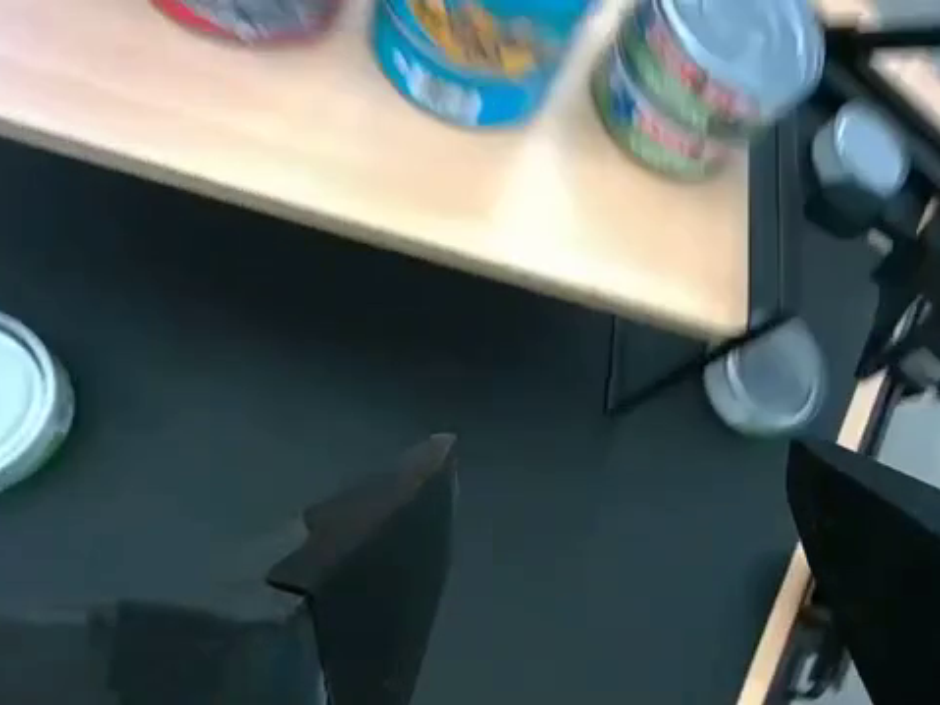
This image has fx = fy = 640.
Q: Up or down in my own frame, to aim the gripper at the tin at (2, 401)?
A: down
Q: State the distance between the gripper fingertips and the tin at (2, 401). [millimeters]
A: about 310 mm
